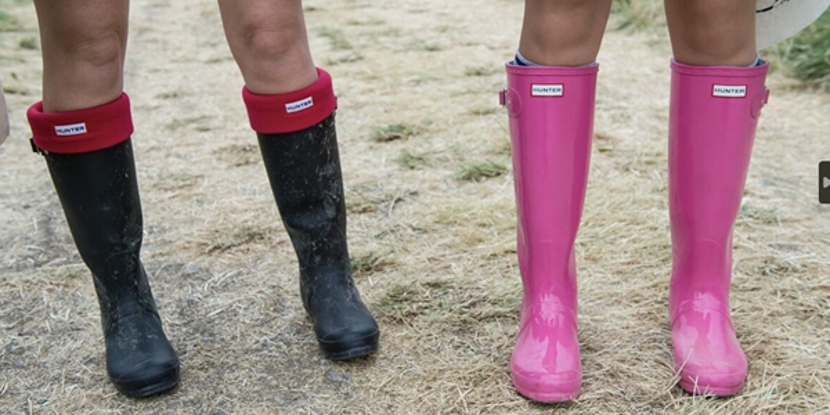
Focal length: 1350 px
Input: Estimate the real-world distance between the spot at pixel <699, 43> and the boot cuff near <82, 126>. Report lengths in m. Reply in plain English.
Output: The Euclidean distance from the spot at pixel <699, 43> to the boot cuff near <82, 126> measures 0.79 m.
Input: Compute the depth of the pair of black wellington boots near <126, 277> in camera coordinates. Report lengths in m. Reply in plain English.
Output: From the viewpoint of this photo, the pair of black wellington boots near <126, 277> is 1.83 m away.
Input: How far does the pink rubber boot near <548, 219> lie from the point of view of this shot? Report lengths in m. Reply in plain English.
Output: In this image, the depth of the pink rubber boot near <548, 219> is roughly 1.76 m.
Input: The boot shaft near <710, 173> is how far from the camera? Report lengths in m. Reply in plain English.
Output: From the lens, the boot shaft near <710, 173> is about 1.76 m away.
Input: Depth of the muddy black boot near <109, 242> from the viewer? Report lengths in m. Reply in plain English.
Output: The distance from the camera to the muddy black boot near <109, 242> is 1.80 m.
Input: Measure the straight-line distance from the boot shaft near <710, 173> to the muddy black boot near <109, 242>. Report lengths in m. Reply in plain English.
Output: A string stretched from the boot shaft near <710, 173> to the muddy black boot near <109, 242> would measure 0.80 m.
